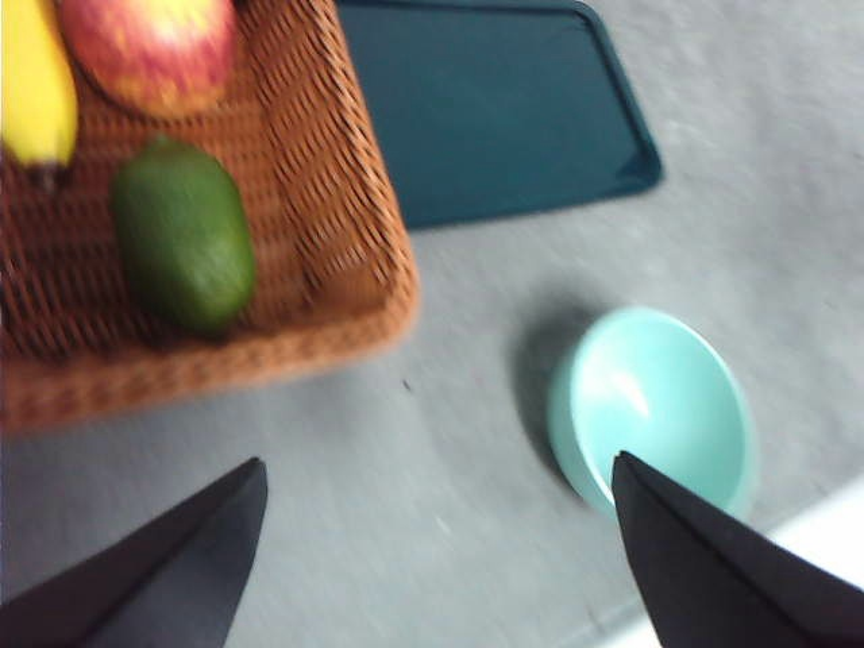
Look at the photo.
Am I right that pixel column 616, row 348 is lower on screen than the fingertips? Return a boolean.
False.

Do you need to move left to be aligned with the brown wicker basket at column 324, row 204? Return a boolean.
true

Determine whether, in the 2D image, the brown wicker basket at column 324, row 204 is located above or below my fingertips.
The brown wicker basket at column 324, row 204 appears above the fingertips in the 2D image.

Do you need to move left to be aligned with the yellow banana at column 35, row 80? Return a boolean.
true

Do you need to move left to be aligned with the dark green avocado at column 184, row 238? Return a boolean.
true

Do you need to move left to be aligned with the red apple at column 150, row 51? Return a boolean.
true

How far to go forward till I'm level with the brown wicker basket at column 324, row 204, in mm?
202 millimetres from the fingertips.

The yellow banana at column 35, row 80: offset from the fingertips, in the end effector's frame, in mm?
The gripper should go 164 millimetres left, 77 millimetres up and 160 millimetres forward.

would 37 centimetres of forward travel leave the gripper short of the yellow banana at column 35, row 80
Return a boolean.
false

